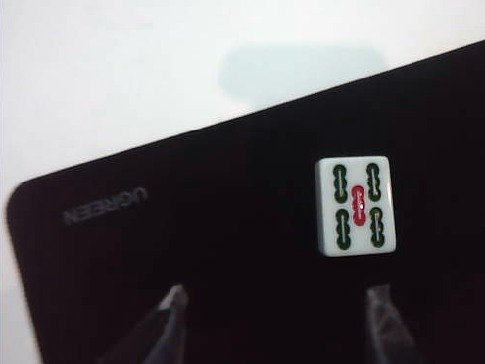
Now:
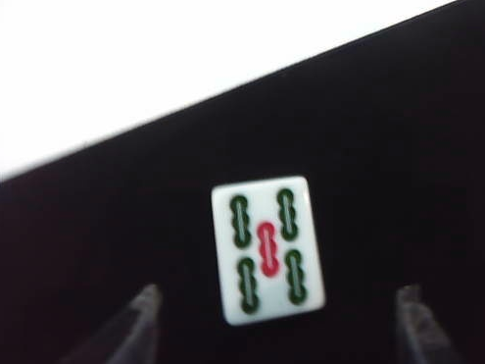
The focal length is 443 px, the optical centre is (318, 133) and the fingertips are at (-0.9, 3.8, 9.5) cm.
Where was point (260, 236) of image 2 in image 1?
[354, 195]
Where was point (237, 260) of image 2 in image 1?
[336, 210]
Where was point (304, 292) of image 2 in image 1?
[382, 239]
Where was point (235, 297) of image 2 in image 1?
[333, 236]
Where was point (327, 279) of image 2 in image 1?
[397, 231]
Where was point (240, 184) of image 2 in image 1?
[341, 157]
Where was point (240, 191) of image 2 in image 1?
[341, 162]
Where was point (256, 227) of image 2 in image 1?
[351, 188]
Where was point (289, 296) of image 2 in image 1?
[371, 240]
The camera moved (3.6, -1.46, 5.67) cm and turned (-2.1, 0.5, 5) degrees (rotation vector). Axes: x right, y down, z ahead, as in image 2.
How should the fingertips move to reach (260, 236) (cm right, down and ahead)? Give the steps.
Same point in image 1: (354, 195)
Lens distortion: small
With the camera's turn undone = (354, 195) rotated by (2.1, -0.5, -5) degrees = (355, 175)
Shift in x = 355 - 260 = 95 px
Pixels from centre = 355 - 318 = 37 px
Depth = (focal length * move right - pixels from centre * move ahead) / shift = (443 * 3.6 - 37 * 5.67) / 95 = (1594.8 - 209.79) / 95 = 1385.01 / 95 = 14.6 cm
Right of the camera = (x - centre x) * depth / focal length = (260 - 318) * 14.6 / 443 = -1.9 cm
Down from the camera = (y - centre y) * depth / focal length = (236 - 133) * 14.6 / 443 = 3.4 cm
From the fingertips = (right, down, depth) - fingertips = (-1.9, 3.4, 14.6) - (-0.9, 3.8, 9.5) = (-1.0, -0.4, 5.1) cm
Between the fingers? no
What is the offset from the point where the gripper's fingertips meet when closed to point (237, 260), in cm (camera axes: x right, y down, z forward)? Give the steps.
Same point in image 1: (336, 210)
Lens distortion: small
With the camera's turn undone = (336, 210) rotated by (2.1, -0.5, -5) degrees = (338, 192)
Shift in x = 338 - 237 = 101 px
Pixels from centre = 338 - 318 = 20 px
Depth = (focal length * move right - pixels from centre * move ahead) / shift = (443 * 3.6 - 20 * 5.67) / 101 = (1594.8 - 113.4) / 101 = 1481.4 / 101 = 14.7 cm
Right of the camera = (x - centre x) * depth / focal length = (237 - 318) * 14.7 / 443 = -2.7 cm
Down from the camera = (y - centre y) * depth / focal length = (260 - 133) * 14.7 / 443 = 4.2 cm
From the fingertips = (right, down, depth) - fingertips = (-2.7, 4.2, 14.7) - (-0.9, 3.8, 9.5) = (-1.8, 0.4, 5.2) cm
Between the fingers? no
